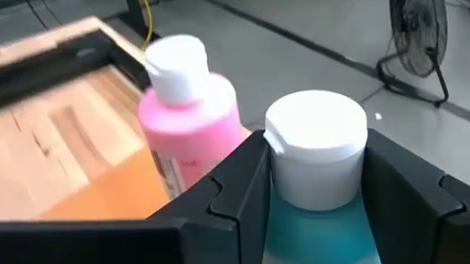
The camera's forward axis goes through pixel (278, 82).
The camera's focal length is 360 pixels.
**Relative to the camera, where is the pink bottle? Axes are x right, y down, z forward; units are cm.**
[-4.4, 1.9, 16.6]

